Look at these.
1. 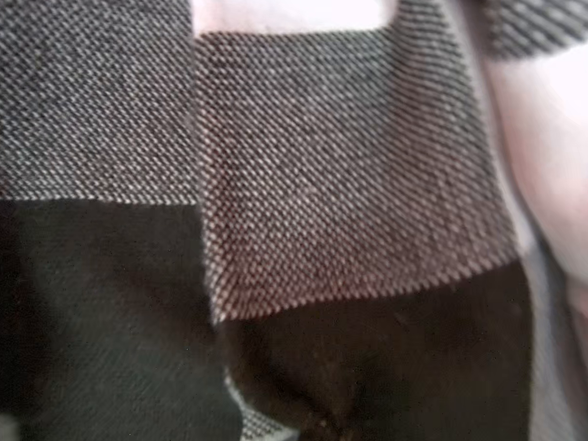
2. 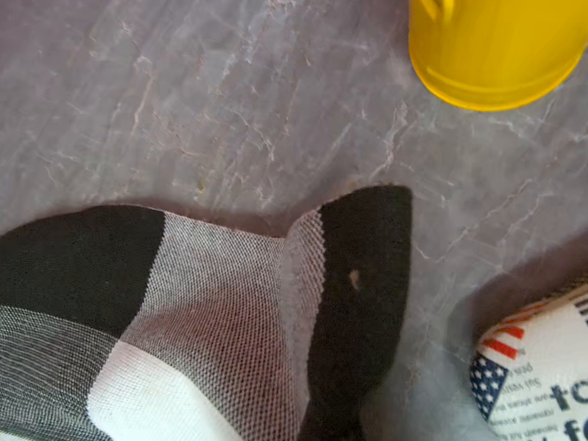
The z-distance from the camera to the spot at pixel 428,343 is 6 inches.
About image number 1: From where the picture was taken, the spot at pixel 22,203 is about 4 inches away.
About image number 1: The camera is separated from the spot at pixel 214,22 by 4 inches.
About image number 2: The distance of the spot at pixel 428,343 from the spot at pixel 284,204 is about 4 inches.
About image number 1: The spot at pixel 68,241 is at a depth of 4 inches.
